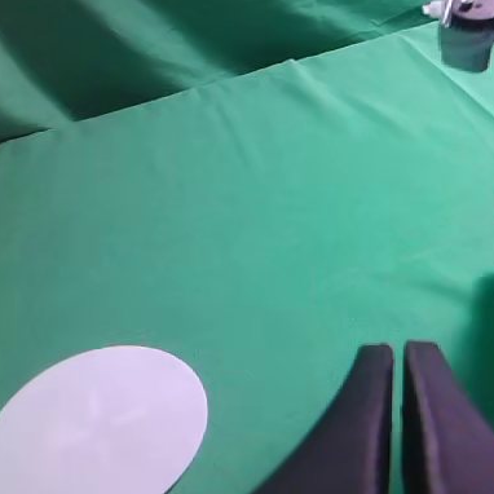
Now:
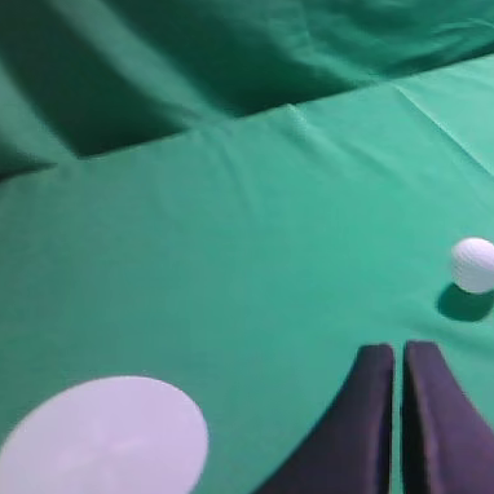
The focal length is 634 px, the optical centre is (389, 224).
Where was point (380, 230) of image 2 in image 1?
[387, 188]
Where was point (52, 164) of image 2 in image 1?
[44, 128]
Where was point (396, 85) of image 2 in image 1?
[402, 36]
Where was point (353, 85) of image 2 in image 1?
[358, 38]
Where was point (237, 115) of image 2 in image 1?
[238, 73]
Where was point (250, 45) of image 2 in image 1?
out of view
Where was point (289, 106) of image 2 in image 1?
[290, 61]
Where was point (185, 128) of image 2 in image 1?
[184, 88]
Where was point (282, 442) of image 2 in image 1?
[286, 410]
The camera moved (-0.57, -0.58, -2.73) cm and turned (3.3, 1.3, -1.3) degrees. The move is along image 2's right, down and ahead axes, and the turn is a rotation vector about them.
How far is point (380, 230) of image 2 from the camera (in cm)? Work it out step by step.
In image 1: (387, 188)
Lens distortion: small
Without the rotation = (387, 188) rotated by (-3.3, -1.3, 1.3) degrees = (373, 224)
Shift in x = 373 - 380 = -7 px, too small to triangulate
Depth by eye ≈ 55.3 cm
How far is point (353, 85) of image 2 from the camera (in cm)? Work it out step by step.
In image 1: (358, 38)
Lens distortion: small
Without the rotation = (358, 38) rotated by (-3.3, -1.3, 1.3) degrees = (348, 76)
Shift in y = 76 - 85 = -9 px, too small to triangulate
Depth by eye ≈ 82.5 cm
